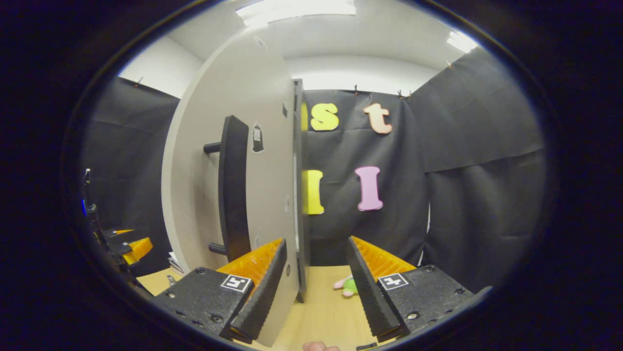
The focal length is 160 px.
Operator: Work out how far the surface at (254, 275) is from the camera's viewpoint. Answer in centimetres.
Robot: 8.3 centimetres.
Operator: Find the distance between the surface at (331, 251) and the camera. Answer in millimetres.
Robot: 972 millimetres.
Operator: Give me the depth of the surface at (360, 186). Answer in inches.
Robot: 39.7 inches.
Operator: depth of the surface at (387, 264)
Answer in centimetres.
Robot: 9.0 centimetres.
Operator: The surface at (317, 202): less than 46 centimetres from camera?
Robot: No.
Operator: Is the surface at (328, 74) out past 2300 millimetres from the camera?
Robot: No.
